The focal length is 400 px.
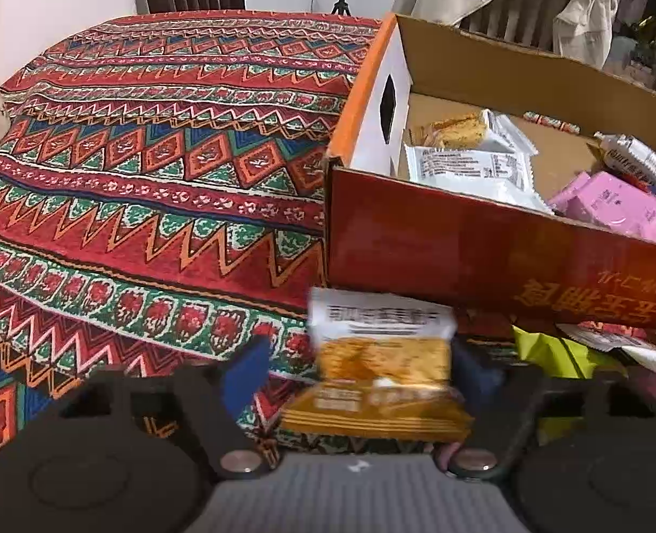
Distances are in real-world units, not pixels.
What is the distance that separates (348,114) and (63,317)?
168mm

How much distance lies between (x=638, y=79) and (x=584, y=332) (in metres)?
3.79

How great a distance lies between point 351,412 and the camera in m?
0.12

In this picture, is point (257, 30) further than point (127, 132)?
Yes

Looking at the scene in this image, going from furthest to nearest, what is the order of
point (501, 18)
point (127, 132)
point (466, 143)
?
point (501, 18) > point (127, 132) > point (466, 143)

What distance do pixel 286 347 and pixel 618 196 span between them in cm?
21.2

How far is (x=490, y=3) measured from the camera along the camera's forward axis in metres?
0.81

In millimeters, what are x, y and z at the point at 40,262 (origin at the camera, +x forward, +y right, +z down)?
(191, -169, 0)

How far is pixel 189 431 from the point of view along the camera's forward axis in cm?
7.1

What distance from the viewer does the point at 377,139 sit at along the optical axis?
0.626 ft

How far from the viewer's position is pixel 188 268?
195 millimetres

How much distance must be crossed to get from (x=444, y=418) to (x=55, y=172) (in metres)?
0.30

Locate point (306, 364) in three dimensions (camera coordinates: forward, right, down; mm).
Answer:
(166, -9, 41)

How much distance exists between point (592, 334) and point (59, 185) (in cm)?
33.0

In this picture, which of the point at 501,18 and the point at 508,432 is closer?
the point at 508,432

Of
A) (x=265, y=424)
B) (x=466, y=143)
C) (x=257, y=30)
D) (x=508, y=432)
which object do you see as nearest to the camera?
(x=508, y=432)

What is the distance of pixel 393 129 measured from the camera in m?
0.23

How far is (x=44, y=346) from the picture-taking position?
0.16 metres

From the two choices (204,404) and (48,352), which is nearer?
(204,404)

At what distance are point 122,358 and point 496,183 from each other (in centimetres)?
19.8

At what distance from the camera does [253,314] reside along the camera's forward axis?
180mm

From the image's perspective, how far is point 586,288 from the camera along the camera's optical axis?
151 millimetres

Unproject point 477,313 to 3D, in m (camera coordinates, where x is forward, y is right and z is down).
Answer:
(0.182, 0.071, 0.023)
